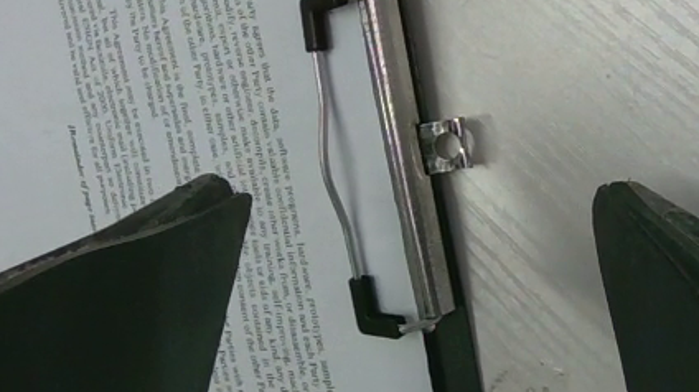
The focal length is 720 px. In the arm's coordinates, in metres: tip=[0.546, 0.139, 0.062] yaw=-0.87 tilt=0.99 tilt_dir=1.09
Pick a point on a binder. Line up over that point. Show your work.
Binder: pixel (427, 144)
Where the gripper would land: (500, 175)
Offset right in the picture ~ -0.021 m
Offset up in the picture ~ 0.007 m
Picture right, in the arm's axes = (cos(yaw), sin(yaw)) = (cos(-0.87), sin(-0.87)) = (0.645, -0.764)
Picture up, in the arm's axes = (-sin(yaw), cos(yaw)) = (0.764, 0.645)
Move = offset right * picture right + offset up * picture up = -0.021 * (0.645, -0.764) + 0.007 * (0.764, 0.645) = (-0.008, 0.021) m
Goal = tip + move = (0.546, 0.139) + (-0.008, 0.021) = (0.538, 0.160) m
Length of the move = sqrt((-0.008)**2 + 0.021**2) = 0.022 m
Lined up before the move (within 0.02 m)? 0.022 >= 0.02, so no
